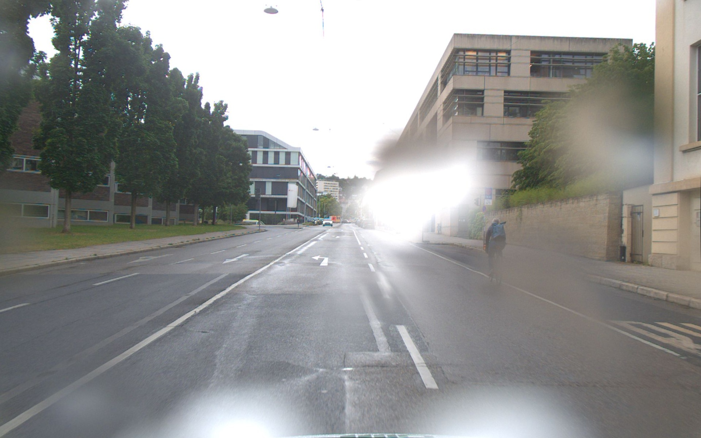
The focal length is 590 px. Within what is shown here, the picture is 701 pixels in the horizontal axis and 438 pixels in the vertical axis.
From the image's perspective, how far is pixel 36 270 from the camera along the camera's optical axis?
1663 cm

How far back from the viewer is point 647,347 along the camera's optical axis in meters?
7.48

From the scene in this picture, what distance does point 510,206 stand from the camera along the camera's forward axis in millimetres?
38414

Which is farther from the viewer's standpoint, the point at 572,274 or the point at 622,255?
the point at 622,255

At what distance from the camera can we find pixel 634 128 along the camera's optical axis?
2766cm

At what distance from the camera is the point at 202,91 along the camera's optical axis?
56.3 meters

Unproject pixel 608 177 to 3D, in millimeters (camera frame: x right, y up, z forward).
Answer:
(10259, 1461, 24020)

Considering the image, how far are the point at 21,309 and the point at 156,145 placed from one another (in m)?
36.0

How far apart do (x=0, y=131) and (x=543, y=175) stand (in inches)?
1150

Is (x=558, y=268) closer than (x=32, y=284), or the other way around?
(x=32, y=284)

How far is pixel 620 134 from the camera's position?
1156 inches

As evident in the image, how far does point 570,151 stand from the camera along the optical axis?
32683 mm

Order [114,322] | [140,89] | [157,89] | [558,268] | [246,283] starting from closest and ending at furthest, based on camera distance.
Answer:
[114,322]
[246,283]
[558,268]
[140,89]
[157,89]

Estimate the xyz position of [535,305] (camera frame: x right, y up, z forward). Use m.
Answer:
(3.34, -1.61, 11.00)

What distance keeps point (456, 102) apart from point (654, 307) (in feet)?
147

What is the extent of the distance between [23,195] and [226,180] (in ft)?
95.8

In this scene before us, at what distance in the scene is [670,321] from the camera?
9718 mm

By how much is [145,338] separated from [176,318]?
1.32 meters

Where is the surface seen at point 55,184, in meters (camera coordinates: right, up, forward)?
(-17.05, 1.68, 33.45)

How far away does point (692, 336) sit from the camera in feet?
27.5

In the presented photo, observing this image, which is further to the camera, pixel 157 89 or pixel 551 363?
pixel 157 89

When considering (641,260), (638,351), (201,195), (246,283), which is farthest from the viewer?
(201,195)

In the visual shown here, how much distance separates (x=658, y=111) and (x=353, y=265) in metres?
11.9
